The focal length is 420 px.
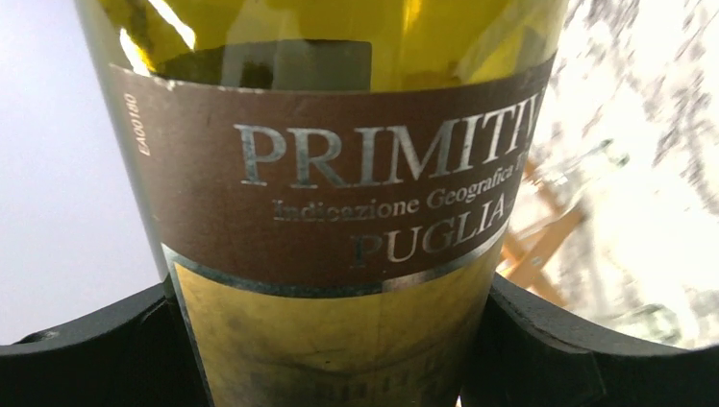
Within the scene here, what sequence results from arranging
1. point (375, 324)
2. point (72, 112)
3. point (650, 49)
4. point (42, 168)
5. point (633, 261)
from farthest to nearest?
1. point (72, 112)
2. point (42, 168)
3. point (650, 49)
4. point (633, 261)
5. point (375, 324)

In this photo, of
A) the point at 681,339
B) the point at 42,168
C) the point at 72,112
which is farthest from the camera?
the point at 72,112

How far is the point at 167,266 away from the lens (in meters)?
0.072

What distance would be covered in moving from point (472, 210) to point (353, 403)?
4.2 cm

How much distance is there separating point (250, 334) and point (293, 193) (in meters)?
0.029

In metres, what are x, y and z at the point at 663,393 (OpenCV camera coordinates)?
(0.036, 0.023, 0.049)

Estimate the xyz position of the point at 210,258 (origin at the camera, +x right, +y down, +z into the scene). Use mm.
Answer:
(-23, 8, 63)

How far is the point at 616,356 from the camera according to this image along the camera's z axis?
53mm

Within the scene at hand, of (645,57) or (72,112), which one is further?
(72,112)

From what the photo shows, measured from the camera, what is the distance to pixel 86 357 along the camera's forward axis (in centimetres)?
6.5

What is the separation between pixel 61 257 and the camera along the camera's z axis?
50.6cm

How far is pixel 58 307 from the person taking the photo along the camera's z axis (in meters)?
0.487

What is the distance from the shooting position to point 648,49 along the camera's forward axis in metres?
0.435

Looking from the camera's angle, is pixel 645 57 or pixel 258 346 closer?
pixel 258 346

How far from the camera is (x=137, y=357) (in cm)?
8.0

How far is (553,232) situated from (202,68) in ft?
1.411

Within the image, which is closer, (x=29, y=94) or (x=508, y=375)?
(x=508, y=375)

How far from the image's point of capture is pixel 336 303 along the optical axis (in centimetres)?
6.4

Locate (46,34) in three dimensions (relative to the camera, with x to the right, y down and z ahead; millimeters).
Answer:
(-446, -241, 586)

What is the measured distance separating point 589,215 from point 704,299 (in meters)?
0.140

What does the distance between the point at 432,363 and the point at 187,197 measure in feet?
0.178

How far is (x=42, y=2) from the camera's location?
0.596 meters
